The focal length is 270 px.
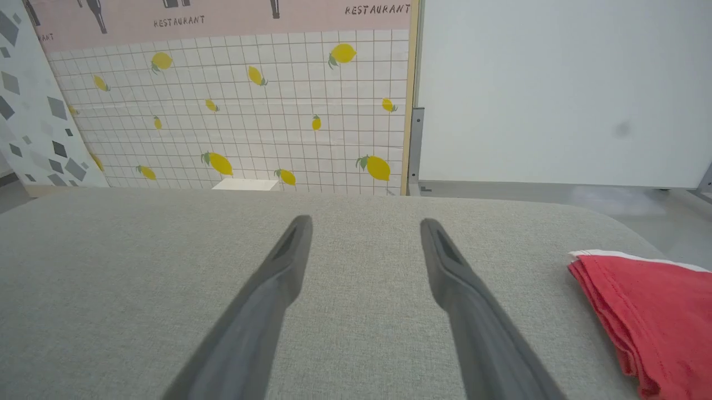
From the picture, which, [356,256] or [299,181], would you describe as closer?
[356,256]

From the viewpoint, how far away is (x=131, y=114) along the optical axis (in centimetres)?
97.2

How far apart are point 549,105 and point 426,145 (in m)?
0.441

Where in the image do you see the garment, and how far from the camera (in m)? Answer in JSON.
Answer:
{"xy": [651, 310], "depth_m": 0.207}

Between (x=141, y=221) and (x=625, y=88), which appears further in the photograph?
(x=625, y=88)

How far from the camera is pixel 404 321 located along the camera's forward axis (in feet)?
0.779

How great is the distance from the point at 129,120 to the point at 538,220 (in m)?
1.289

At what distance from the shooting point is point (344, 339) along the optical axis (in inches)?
8.83

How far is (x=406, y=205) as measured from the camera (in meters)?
0.427

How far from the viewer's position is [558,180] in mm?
1083

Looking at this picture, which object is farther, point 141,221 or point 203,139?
point 203,139

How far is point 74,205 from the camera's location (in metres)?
0.450

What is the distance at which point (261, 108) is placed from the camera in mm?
898

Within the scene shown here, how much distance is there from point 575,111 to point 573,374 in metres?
1.069

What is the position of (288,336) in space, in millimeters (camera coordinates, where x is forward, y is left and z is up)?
(228, 57, -115)

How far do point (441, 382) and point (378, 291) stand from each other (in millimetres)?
93

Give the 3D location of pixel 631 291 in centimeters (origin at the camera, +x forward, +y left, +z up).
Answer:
(22.9, -23.7, -8.0)

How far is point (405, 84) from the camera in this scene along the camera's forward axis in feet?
2.654
